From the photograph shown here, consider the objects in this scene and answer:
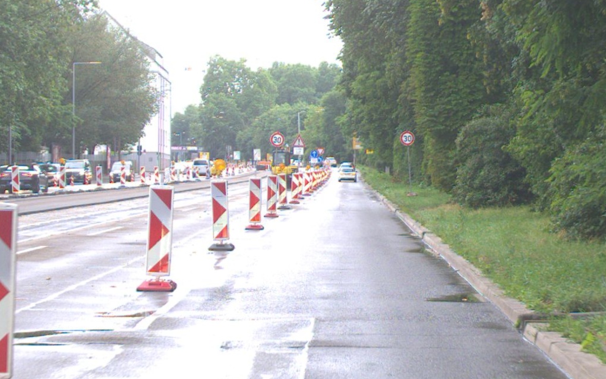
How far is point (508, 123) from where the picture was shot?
57.4m

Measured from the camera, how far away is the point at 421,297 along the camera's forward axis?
23.2 meters

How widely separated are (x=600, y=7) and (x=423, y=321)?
11.2 metres

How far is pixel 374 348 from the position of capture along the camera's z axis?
17157 millimetres

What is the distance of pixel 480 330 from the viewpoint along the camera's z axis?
18.8m

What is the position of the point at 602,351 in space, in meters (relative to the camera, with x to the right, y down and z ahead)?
(2.26, 1.22, 15.31)

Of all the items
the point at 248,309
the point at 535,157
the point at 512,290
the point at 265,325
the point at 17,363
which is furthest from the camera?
the point at 535,157

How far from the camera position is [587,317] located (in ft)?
62.7

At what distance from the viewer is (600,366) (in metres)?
14.5

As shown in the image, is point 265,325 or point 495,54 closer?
point 265,325

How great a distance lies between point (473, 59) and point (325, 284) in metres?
38.6

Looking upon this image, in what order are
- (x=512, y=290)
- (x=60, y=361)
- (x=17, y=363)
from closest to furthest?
(x=17, y=363), (x=60, y=361), (x=512, y=290)

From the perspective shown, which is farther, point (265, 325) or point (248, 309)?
point (248, 309)

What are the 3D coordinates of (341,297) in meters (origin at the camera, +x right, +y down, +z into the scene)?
(0.44, 1.22, 23.06)

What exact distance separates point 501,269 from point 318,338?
28.7ft

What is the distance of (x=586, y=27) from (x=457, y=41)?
32285mm

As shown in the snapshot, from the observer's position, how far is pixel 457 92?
63.4 m

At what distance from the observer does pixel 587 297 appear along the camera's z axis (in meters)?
19.8

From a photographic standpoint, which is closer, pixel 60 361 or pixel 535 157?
pixel 60 361

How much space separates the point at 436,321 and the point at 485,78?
1694 inches

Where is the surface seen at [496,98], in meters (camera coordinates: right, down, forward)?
(5.98, -2.80, 62.57)

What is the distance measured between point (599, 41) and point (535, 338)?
45.6 ft

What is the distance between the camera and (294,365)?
15.6 meters
